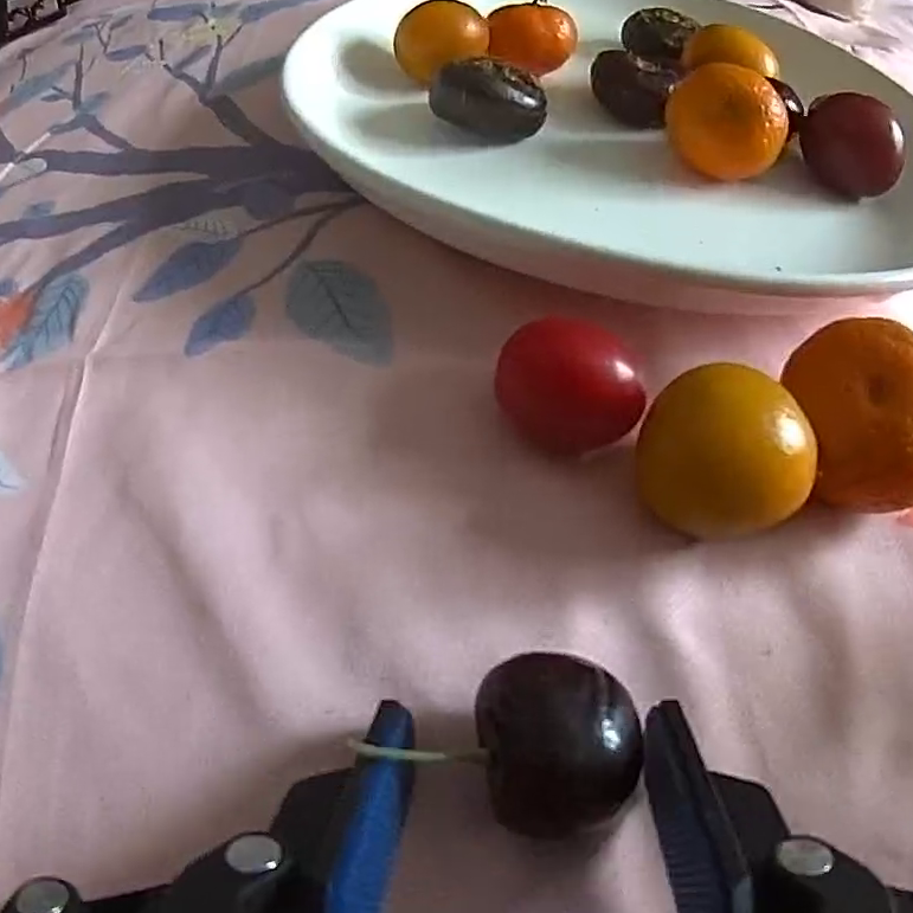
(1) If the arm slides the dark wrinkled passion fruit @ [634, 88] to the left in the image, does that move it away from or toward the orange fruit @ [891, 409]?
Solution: away from
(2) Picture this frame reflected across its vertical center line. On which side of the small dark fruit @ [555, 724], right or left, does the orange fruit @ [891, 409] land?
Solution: left
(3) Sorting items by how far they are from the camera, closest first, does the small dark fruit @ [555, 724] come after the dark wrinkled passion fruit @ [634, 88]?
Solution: no
